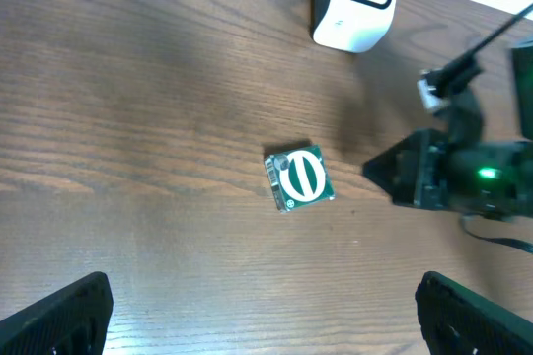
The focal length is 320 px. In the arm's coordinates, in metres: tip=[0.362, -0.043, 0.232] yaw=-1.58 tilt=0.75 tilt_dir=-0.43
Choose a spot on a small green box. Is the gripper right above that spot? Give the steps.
Small green box: at (296, 171)
Where the gripper would land: (171, 258)
Offset right in the image ≈ 0.122 m
Offset up in the image ≈ 0.094 m
Image right, in the arm's axes = (cos(yaw), sin(yaw)) = (cos(-1.58), sin(-1.58)) = (-0.009, -1.000)
Image up, in the arm's axes = (-sin(yaw), cos(yaw)) = (1.000, -0.009)
Move = offset right × image right + offset up × image up = 0.122 × (-0.009, -1.000) + 0.094 × (1.000, -0.009) = (0.093, -0.123) m
Goal = tip + move = (0.362, -0.043) + (0.093, -0.123) = (0.455, -0.166) m
Length of the move = √(0.093² + (-0.123)²) = 0.154 m
Lined up (within 0.02 m)? 0.154 ≥ 0.02, so no
